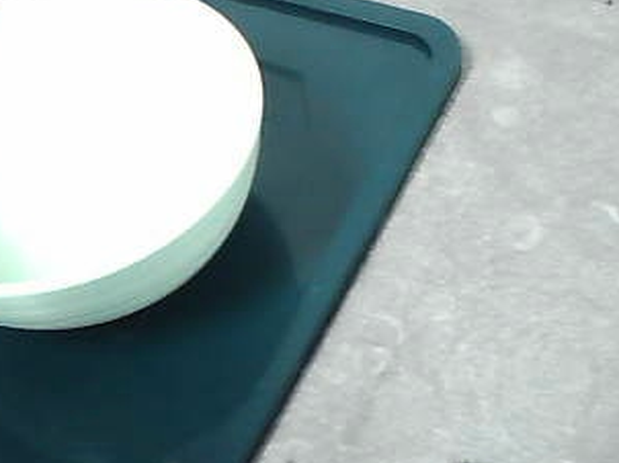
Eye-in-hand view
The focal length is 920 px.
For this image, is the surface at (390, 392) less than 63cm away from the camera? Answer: Yep
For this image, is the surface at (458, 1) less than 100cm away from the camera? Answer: Yep
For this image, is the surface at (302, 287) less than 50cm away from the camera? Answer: Yep
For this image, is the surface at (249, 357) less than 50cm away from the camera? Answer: Yep
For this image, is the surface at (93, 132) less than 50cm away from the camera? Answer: Yep
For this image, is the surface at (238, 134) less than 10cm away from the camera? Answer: Nope
